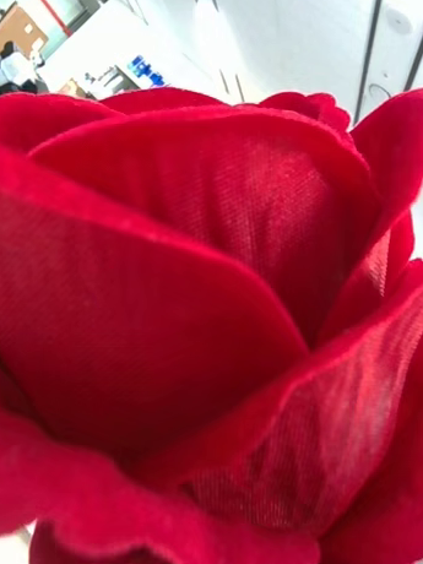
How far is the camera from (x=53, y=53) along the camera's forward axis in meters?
6.239

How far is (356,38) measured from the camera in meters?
3.218

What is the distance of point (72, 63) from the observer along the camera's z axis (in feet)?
20.384

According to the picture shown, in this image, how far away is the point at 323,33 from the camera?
3.457 metres

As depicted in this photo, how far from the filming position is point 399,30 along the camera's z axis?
285.6 centimetres
